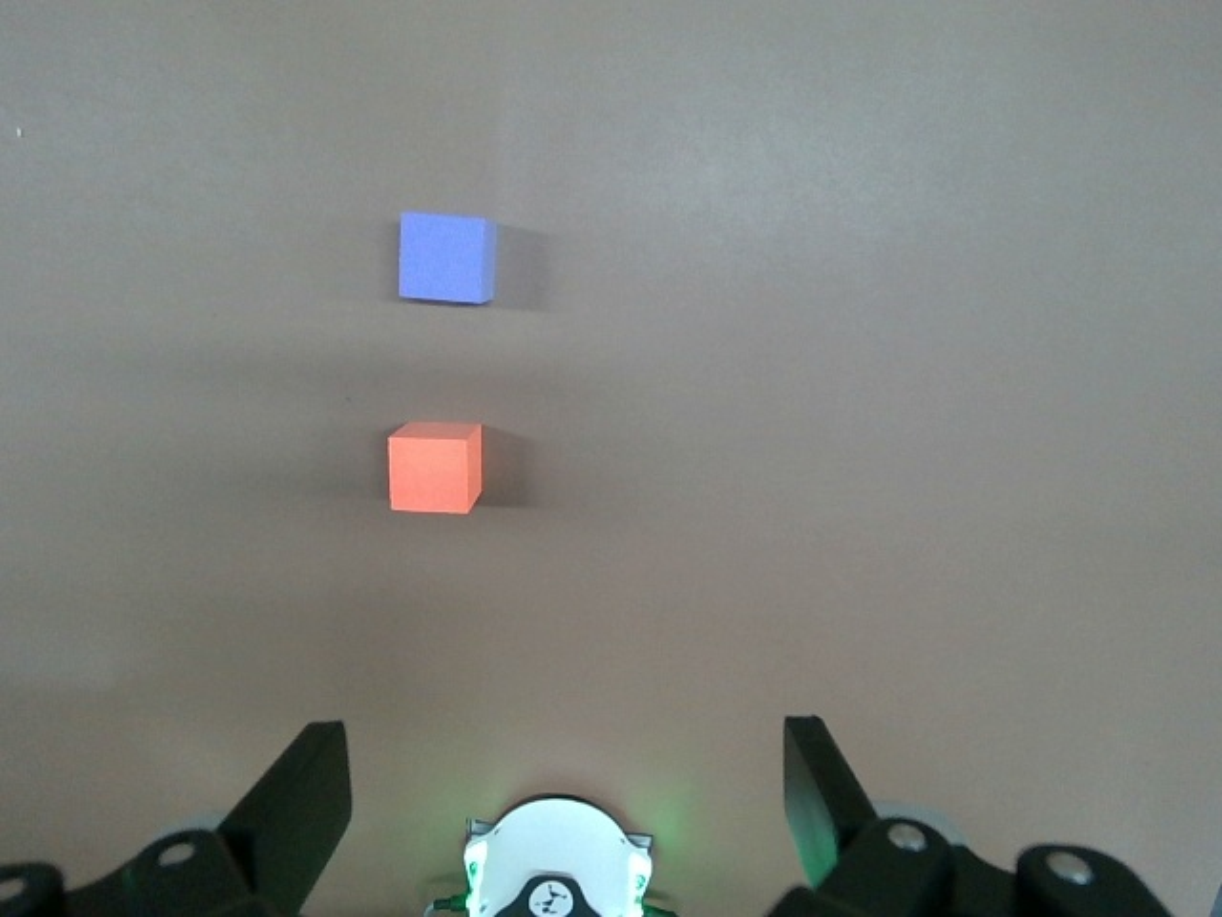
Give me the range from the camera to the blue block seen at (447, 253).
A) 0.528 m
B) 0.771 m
A)
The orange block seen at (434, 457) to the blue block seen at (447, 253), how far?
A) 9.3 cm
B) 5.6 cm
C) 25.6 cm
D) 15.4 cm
D)
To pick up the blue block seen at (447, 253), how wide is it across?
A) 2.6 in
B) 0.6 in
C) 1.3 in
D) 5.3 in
A)
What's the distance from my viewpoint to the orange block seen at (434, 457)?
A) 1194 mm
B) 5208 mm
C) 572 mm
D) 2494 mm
C)
